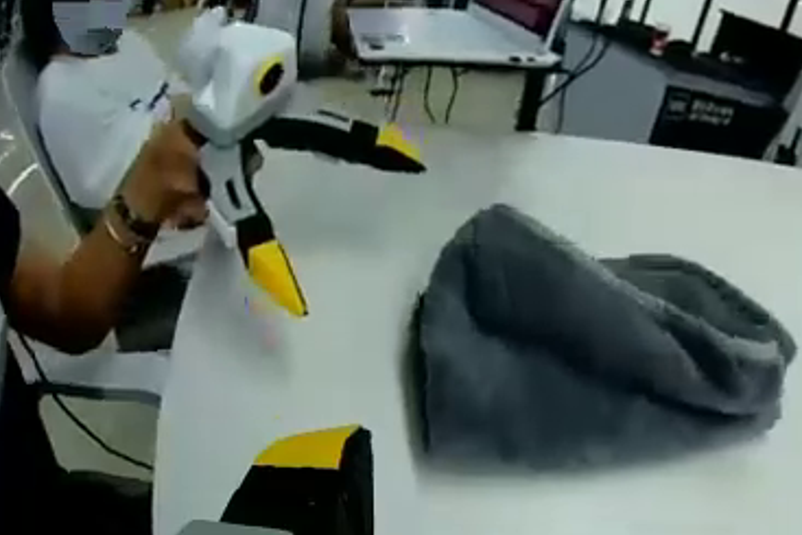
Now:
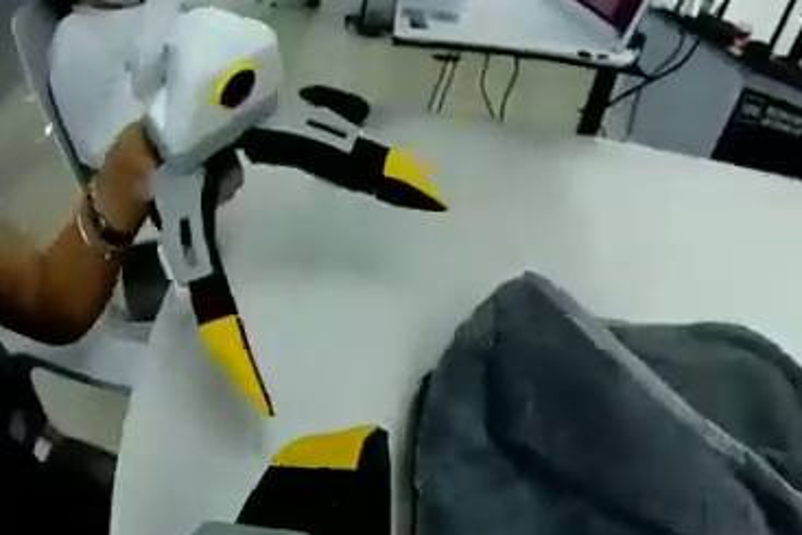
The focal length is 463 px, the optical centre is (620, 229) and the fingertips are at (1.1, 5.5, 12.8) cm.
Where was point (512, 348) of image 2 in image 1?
[486, 254]
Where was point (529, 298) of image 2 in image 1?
[499, 220]
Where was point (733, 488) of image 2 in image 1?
[665, 338]
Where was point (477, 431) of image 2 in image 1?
[465, 313]
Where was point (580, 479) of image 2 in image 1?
[547, 338]
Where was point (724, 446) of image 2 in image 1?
[652, 305]
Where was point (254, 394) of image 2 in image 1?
[294, 300]
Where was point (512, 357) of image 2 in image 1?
[486, 260]
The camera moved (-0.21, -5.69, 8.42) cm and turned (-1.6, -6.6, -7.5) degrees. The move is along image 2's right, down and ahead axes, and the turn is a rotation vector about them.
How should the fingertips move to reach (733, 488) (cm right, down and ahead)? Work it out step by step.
In image 1: (665, 338)
Lens distortion: too large to triangulate
Estimated depth ≈ 17.7 cm
Right of the camera ≈ 4.9 cm
Down from the camera ≈ 11.4 cm
From the fingertips = (right, down, depth) - fingertips = (4.9, 11.4, 17.7) - (1.1, 5.5, 12.8) = (3.8, 5.9, 4.9) cm
If I closed now, would that point be between the fingertips? no
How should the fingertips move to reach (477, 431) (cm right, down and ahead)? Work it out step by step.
In image 1: (465, 313)
Lens distortion: too large to triangulate
Estimated depth ≈ 18.6 cm
Right of the camera ≈ -6.4 cm
Down from the camera ≈ 9.0 cm
From the fingertips = (right, down, depth) - fingertips = (-6.4, 9.0, 18.6) - (1.1, 5.5, 12.8) = (-7.5, 3.5, 5.8) cm
If I closed now, would that point be between the fingertips? no
